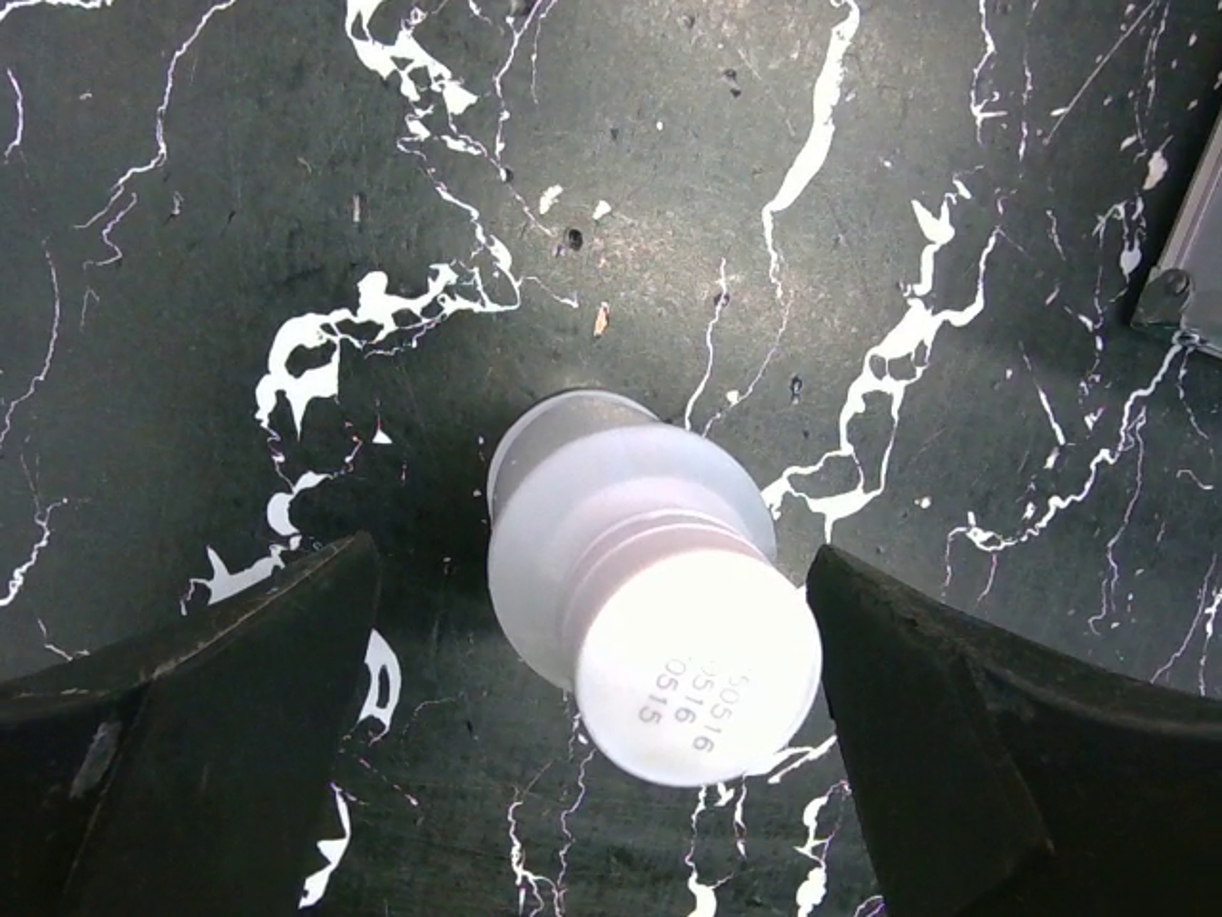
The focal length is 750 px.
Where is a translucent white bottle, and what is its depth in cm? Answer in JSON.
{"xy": [638, 591], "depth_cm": 7.9}
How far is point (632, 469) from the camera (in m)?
0.103
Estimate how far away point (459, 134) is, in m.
0.159
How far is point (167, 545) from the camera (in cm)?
16.6
